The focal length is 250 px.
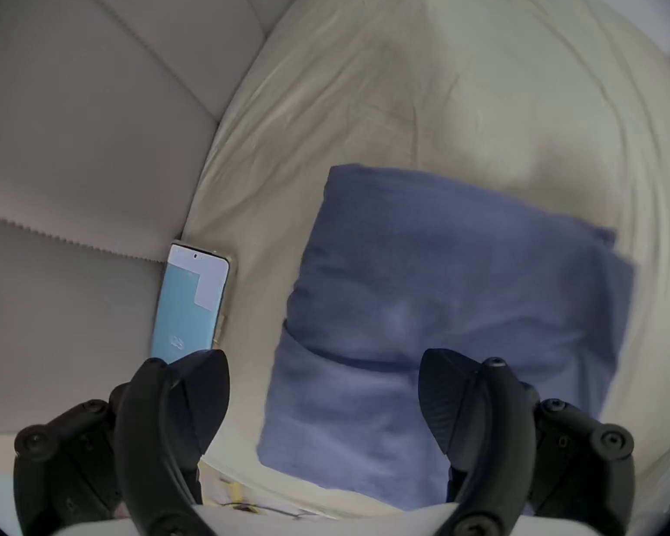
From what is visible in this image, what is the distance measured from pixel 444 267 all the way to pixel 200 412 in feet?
0.489

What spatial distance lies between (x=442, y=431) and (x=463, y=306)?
0.084m

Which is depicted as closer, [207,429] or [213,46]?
[207,429]

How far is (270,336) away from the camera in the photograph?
0.174 metres

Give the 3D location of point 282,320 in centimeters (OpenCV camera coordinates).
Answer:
(-3.7, 3.8, 17.3)

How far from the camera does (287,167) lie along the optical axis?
7.35 inches

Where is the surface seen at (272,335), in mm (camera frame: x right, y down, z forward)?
(-45, 50, 173)

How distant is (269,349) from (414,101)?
0.229 metres

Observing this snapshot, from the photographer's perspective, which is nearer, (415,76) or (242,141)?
(415,76)

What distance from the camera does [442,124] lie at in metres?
0.160

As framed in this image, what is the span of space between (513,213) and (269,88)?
0.253 metres

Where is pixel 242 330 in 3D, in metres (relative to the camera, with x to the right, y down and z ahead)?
(-0.071, 0.050, 0.180)

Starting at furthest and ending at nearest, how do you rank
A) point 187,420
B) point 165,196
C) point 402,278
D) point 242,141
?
point 242,141
point 165,196
point 402,278
point 187,420

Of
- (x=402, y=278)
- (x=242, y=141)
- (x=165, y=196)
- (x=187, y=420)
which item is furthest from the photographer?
(x=242, y=141)

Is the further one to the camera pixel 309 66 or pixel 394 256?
pixel 309 66

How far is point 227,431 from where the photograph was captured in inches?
6.91

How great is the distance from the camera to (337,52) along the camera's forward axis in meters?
0.193

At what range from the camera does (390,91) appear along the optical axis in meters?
0.174

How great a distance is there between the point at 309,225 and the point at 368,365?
0.105 metres

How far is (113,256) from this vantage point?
5.55 inches

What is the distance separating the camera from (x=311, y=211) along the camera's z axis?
17.7cm

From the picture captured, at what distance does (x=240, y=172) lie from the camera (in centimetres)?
19.8
